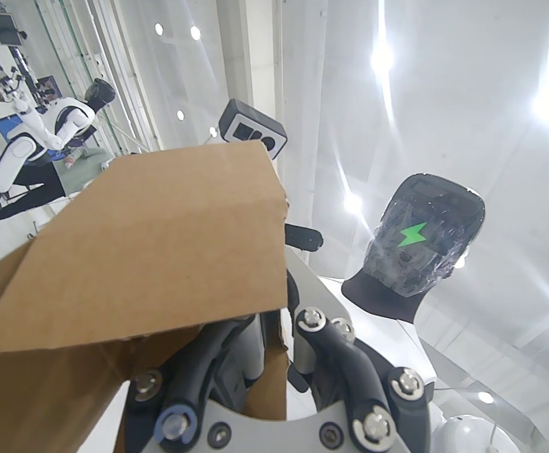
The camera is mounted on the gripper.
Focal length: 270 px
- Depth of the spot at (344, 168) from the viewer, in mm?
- 5331mm
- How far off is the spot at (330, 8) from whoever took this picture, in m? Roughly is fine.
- 4.15m
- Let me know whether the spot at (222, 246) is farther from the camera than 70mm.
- Yes
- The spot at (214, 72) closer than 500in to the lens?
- Yes
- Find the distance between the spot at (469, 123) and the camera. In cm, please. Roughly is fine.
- 351cm
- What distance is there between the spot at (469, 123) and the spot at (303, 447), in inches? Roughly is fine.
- 179in
